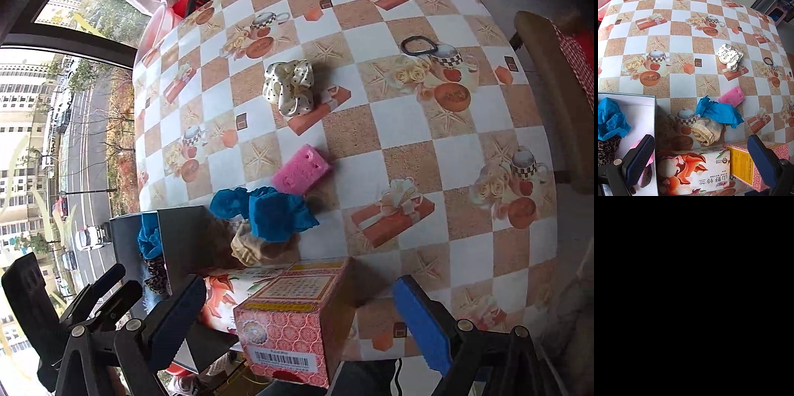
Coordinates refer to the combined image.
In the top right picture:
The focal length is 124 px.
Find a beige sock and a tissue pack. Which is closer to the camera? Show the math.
Beige sock: pixel (708, 132), depth ≈ 25.1 cm
Tissue pack: pixel (693, 170), depth ≈ 21.2 cm
Compare the depths: 21.2 < 25.1
Answer: tissue pack
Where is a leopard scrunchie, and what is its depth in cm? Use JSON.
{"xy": [603, 146], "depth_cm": 18.3}
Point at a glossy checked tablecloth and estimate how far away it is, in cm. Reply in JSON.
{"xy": [679, 49], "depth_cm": 31.6}
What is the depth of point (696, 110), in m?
0.271
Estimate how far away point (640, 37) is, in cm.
29.0
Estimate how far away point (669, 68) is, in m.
0.300
